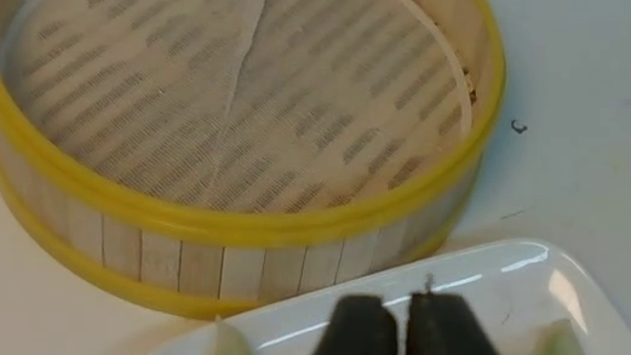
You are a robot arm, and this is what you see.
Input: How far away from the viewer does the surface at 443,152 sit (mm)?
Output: 553mm
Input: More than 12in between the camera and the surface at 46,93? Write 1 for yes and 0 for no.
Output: 1
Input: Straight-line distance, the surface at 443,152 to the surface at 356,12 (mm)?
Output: 108mm
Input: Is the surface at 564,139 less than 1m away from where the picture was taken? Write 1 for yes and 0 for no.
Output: 1
